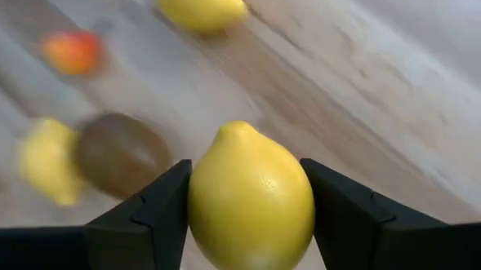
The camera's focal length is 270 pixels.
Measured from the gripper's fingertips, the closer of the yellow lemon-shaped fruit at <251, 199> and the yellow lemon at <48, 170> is the yellow lemon-shaped fruit.
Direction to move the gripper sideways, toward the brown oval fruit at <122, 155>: left.
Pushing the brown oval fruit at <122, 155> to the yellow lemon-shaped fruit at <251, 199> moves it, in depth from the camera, closer
